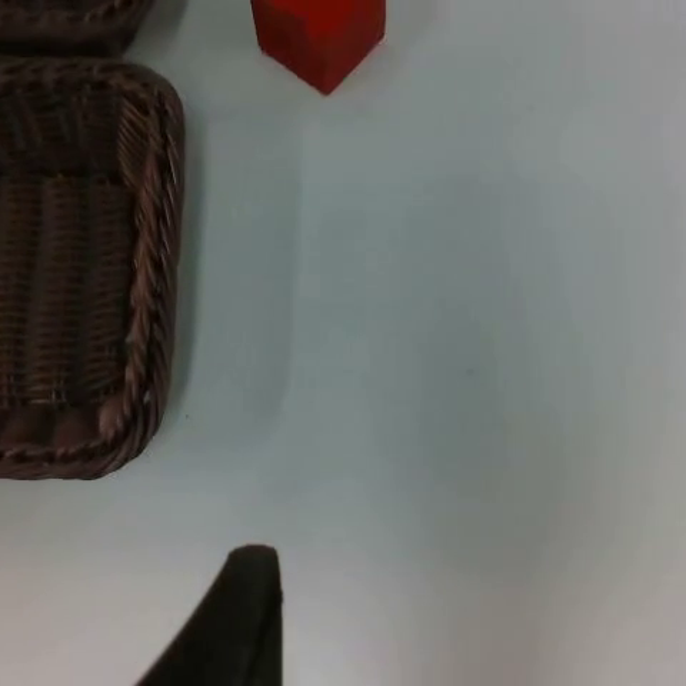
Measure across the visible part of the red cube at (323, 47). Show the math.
Real size ≈ 6.0 cm
Edges: (260, 47), (373, 47)
Size in pixels = 373 − 260 = 113 px
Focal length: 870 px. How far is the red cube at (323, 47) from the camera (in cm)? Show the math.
Distance from the camera = focal length × real size ÷ size in pixels = 870 × 6.0 ÷ 113 = 46.2 cm
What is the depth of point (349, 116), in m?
0.464
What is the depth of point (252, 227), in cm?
44.7
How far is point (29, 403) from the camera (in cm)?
40.9
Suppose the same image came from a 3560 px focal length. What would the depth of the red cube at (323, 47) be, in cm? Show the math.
Distance from the camera = focal length × real size ÷ size in pixels = 3560 × 6.0 ÷ 113 = 189.0 cm
